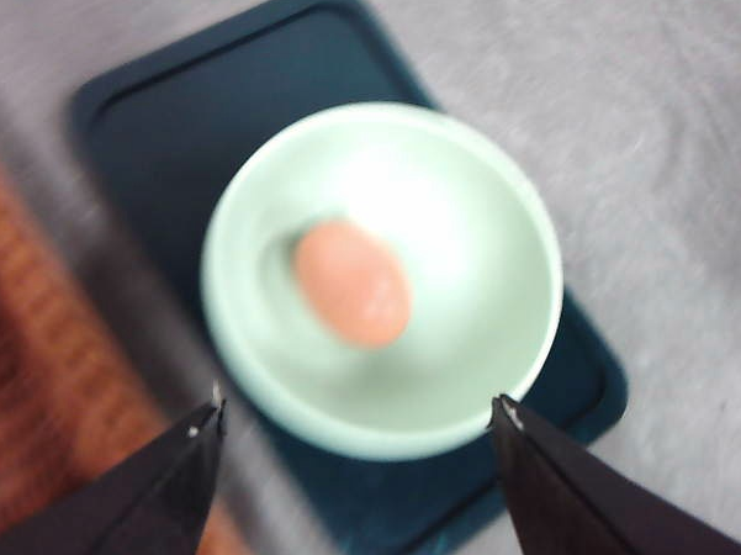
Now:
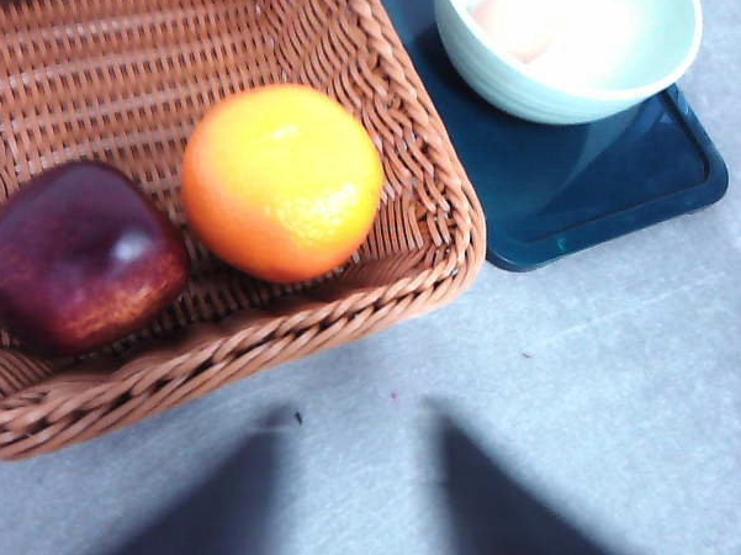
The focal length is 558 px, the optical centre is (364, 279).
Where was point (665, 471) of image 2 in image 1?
out of view
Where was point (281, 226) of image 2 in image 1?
out of view
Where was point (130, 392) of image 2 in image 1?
out of view
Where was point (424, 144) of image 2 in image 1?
out of view
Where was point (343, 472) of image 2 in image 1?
out of view
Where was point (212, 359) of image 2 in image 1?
out of view
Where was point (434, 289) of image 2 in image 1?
out of view
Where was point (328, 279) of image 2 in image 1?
out of view
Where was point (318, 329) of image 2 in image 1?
out of view
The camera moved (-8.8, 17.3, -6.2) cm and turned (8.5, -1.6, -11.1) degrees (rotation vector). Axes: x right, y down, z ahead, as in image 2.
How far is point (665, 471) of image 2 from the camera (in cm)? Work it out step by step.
In image 1: out of view, so can't triangulate
Estimated depth ≈ 26.1 cm
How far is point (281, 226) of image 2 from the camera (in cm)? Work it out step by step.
In image 1: out of view, so can't triangulate
Estimated depth ≈ 19.4 cm
